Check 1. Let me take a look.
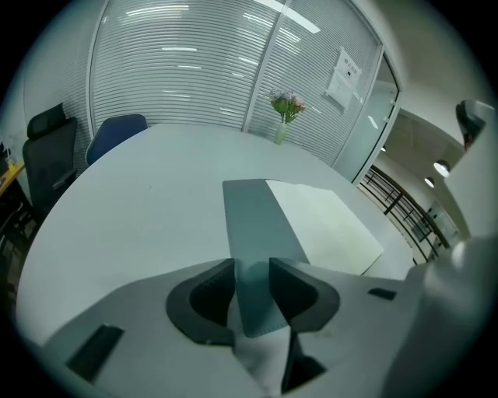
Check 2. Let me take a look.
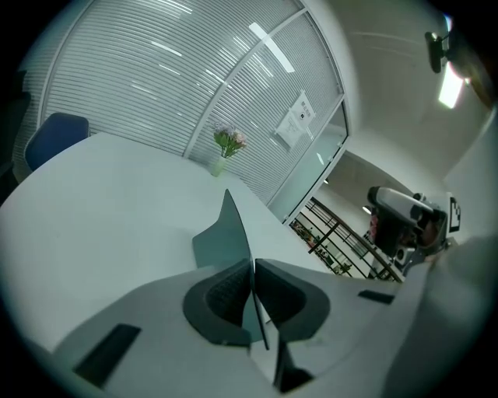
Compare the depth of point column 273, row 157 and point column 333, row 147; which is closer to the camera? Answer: point column 273, row 157
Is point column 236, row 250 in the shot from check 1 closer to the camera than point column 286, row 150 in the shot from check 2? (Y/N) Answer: Y
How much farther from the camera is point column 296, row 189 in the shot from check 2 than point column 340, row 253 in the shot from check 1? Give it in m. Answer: 1.575
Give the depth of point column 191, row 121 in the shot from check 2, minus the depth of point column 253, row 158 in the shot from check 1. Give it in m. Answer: 0.240
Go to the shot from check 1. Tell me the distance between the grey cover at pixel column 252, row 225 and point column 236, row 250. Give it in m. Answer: 0.037
